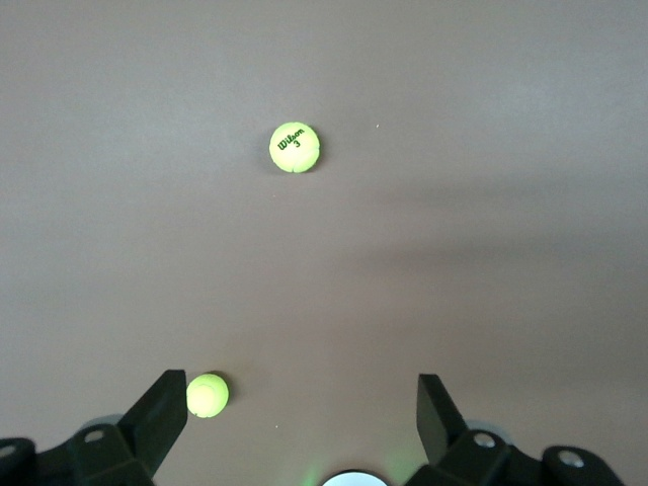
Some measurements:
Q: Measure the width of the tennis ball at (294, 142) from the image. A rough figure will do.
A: roughly 7 cm
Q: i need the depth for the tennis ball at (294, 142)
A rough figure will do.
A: roughly 52 cm
